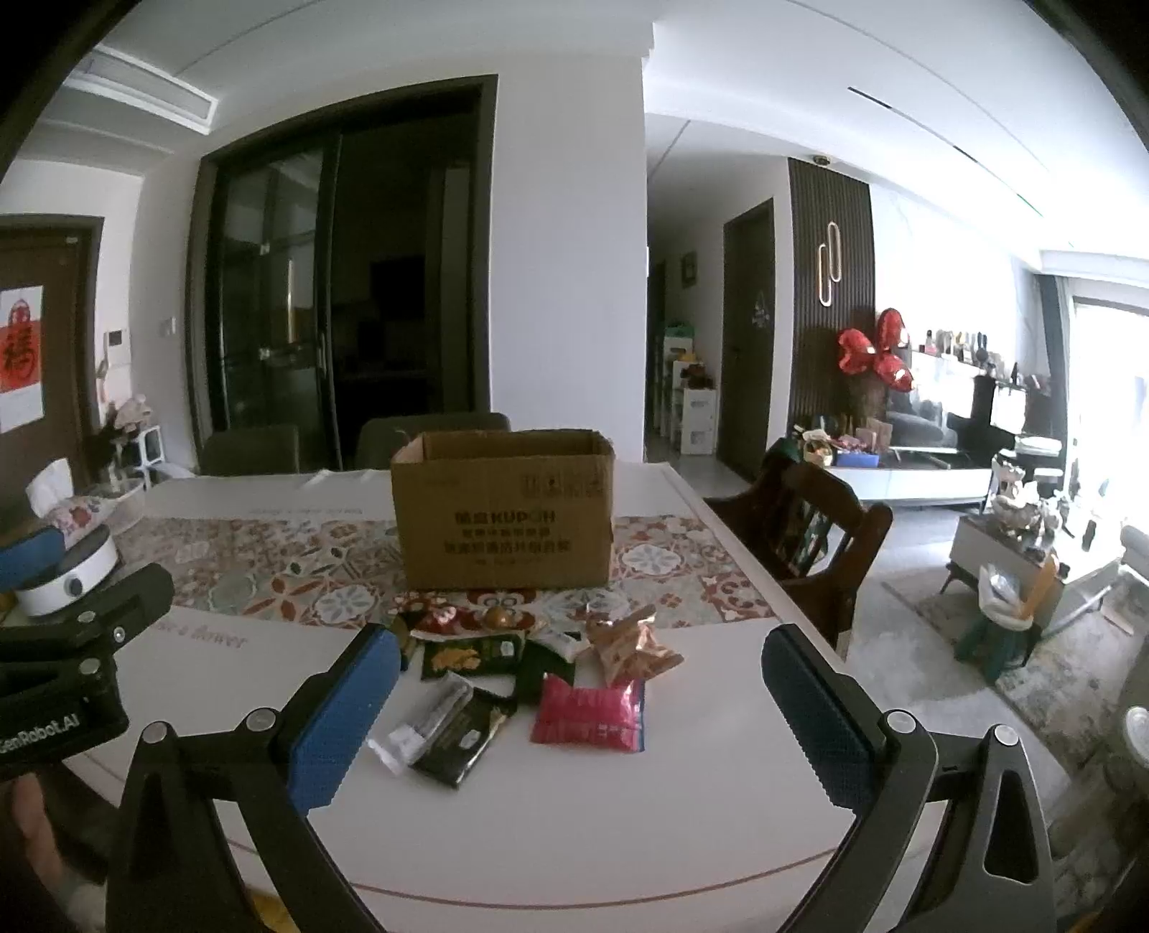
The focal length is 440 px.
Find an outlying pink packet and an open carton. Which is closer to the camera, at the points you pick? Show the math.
Outlying pink packet: pixel (589, 715), depth: about 28.6 cm
Open carton: pixel (503, 528), depth: about 45.2 cm
Comparison: 28.6 < 45.2
Closer to the camera: outlying pink packet
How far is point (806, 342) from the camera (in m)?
2.394
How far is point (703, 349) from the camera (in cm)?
398.2
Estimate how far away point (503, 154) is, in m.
1.313
